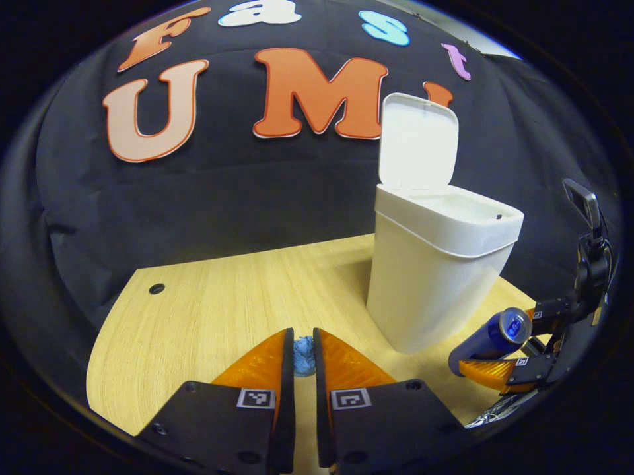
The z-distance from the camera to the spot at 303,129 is 46 cm.
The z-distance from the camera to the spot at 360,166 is 57 cm.
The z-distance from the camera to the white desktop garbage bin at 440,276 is 22 cm.
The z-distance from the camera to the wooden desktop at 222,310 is 42 cm.
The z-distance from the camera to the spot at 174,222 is 47 cm.
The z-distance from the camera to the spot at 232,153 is 43 cm.
